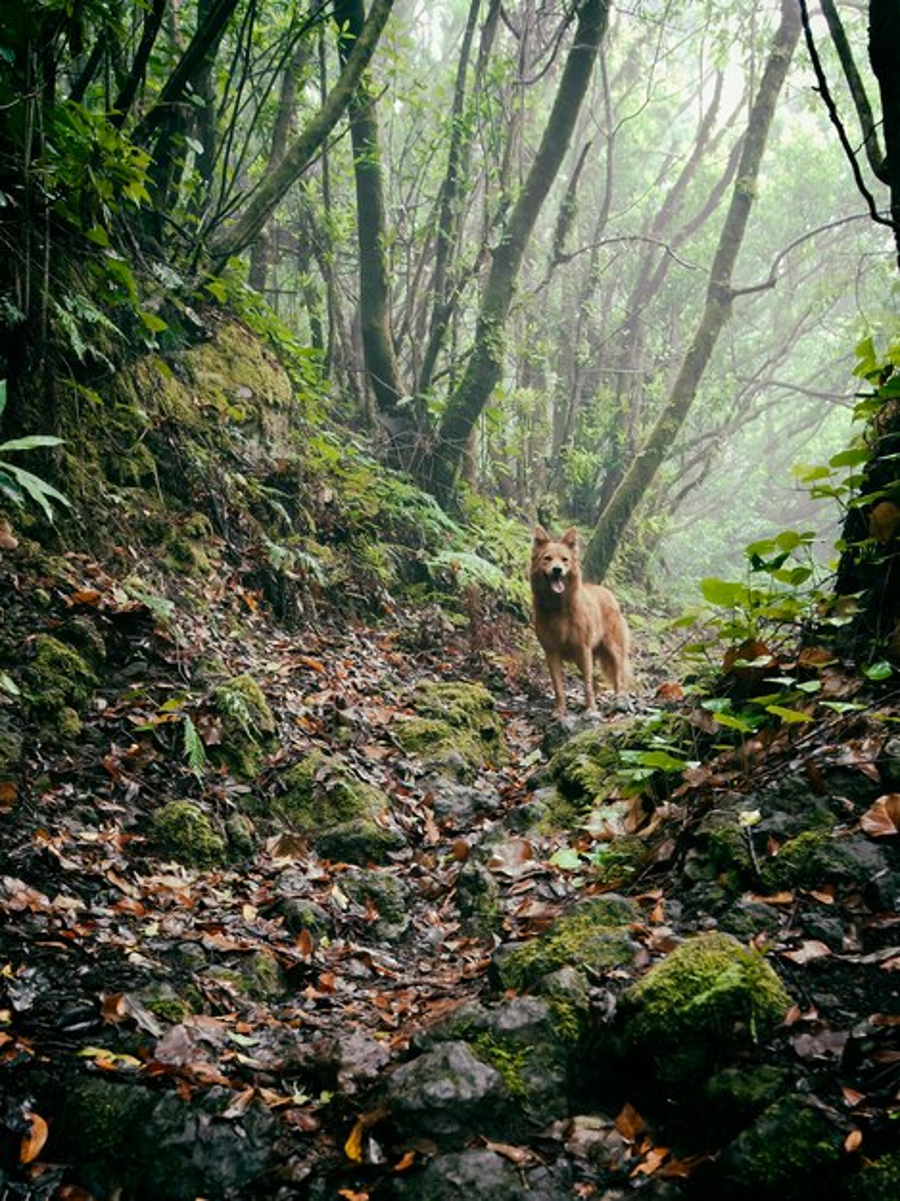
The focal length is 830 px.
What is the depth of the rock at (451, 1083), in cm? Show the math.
Edge pixels: (384, 1090), (504, 1090)
Actual size ~ 35.0 cm
Apparent size = 504 - 384 = 120 px
Distance = focal length * actual size / apparent size = 830 * 35.0 / 120 = 242.1 cm
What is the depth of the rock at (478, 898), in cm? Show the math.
Edge pixels: (472, 859), (480, 936)
Actual size ~ 37.2 cm
Apparent size = sqrt((480 - 472)**2 + (936 - 859)**2) = 77 px
Distance = focal length * actual size / apparent size = 830 * 37.2 / 77 = 401.0 cm
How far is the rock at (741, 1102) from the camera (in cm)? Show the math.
Edge pixels: (715, 1127), (780, 1067)
Actual size ~ 23.1 cm
Apparent size = sqrt((780 - 715)**2 + (1127 - 1067)**2) = 88 px
Distance = focal length * actual size / apparent size = 830 * 23.1 / 88 = 217.9 cm
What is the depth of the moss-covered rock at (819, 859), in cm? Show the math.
Edge pixels: (762, 871), (858, 862)
Actual size ~ 34.9 cm
Apparent size = sqrt((858 - 762)**2 + (871 - 862)**2) = 96 px
Distance = focal length * actual size / apparent size = 830 * 34.9 / 96 = 301.7 cm
